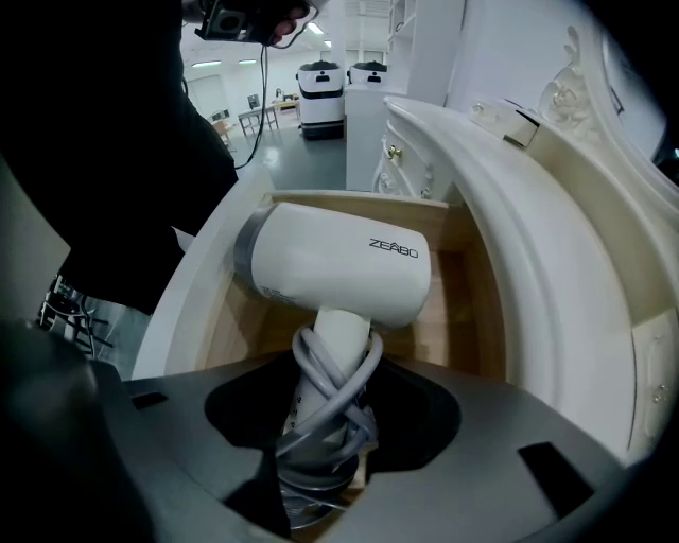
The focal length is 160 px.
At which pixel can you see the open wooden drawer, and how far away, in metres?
[457,309], 0.173 metres

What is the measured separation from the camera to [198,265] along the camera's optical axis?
9.2 cm

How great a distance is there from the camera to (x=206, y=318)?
3.83 inches

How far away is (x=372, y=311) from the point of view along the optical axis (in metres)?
0.088

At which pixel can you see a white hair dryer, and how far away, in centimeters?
[340,265], 8.4 centimeters

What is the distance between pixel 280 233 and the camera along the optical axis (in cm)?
8.7

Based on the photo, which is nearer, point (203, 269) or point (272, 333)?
point (203, 269)

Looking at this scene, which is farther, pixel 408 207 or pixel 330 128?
pixel 330 128

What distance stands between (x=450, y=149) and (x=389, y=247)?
0.138m

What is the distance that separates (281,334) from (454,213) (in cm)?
24.2

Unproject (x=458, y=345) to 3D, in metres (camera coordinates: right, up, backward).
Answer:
(0.144, -0.088, -0.154)

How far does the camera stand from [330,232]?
0.293ft

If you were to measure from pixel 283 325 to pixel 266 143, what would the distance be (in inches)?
115.85

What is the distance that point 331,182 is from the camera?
130.7cm

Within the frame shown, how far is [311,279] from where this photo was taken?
0.282ft

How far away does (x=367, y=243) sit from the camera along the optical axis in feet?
0.284

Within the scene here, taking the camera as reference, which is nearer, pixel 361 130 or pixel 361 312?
pixel 361 312

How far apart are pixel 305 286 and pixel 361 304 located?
0.033m

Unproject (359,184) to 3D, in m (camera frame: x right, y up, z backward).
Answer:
(0.162, 0.681, -1.142)
